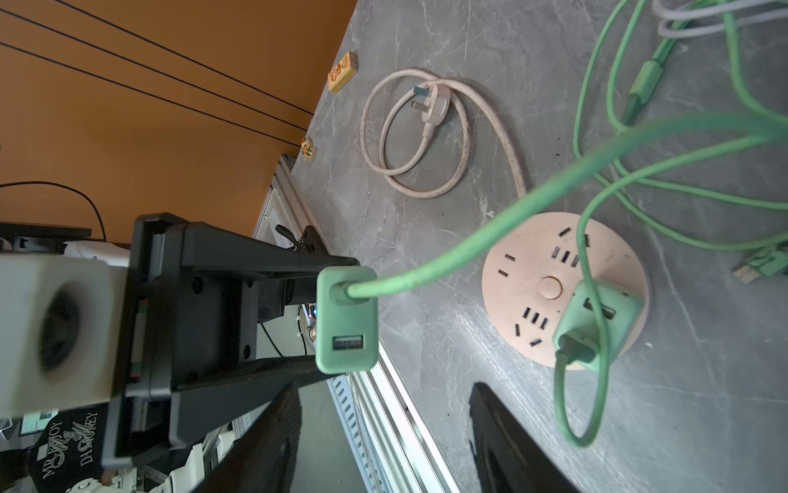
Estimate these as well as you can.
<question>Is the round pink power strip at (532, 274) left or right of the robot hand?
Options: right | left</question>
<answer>right</answer>
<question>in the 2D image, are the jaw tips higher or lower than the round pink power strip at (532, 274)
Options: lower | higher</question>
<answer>lower</answer>
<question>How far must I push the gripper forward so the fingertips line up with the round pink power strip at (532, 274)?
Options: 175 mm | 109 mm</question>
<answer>109 mm</answer>
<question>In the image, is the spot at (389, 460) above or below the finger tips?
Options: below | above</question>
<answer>below</answer>
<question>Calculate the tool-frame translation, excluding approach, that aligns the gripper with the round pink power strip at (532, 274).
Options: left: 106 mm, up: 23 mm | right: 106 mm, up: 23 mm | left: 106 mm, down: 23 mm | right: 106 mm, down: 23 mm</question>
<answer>right: 106 mm, down: 23 mm</answer>
